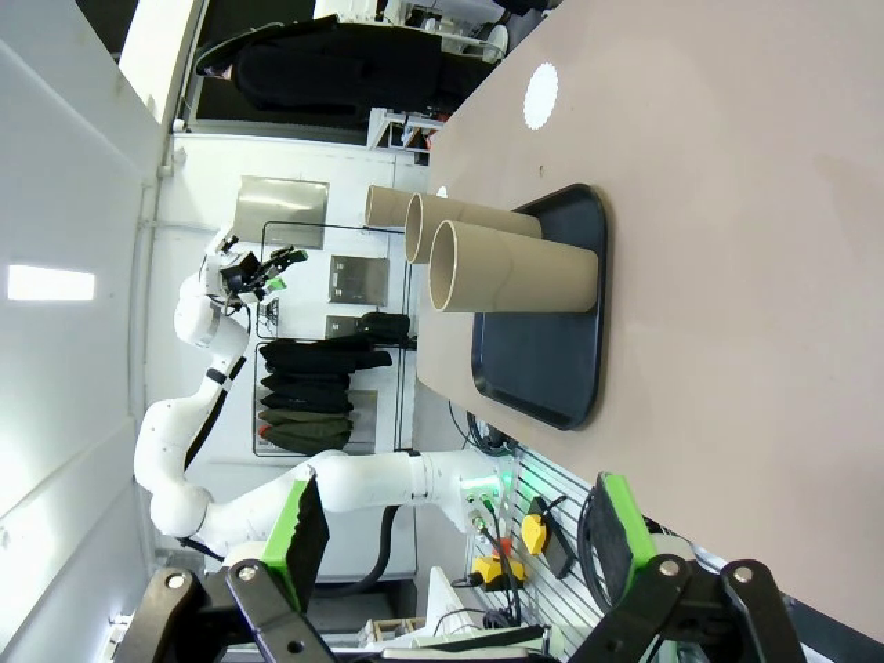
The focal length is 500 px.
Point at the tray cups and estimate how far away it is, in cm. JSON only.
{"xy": [513, 271], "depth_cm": 44.3}
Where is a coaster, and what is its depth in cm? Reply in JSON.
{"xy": [543, 93], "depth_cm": 59.9}
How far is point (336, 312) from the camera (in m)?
4.171
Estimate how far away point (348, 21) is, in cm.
279.0
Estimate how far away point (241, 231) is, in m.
3.955
